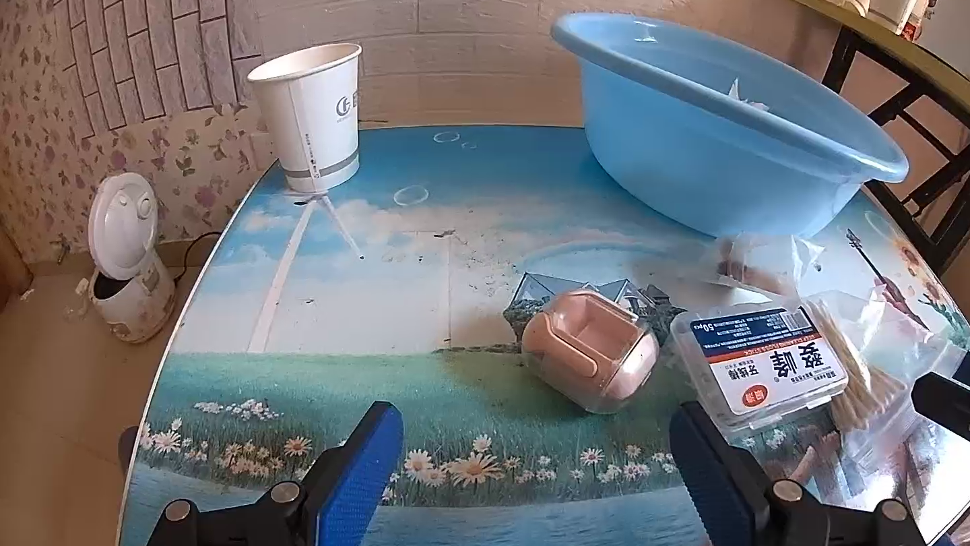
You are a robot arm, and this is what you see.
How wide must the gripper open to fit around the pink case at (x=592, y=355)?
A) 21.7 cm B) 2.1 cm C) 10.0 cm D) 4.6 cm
D
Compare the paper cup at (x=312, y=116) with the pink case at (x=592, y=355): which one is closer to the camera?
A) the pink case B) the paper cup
A
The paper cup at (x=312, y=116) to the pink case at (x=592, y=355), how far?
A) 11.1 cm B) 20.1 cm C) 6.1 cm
B
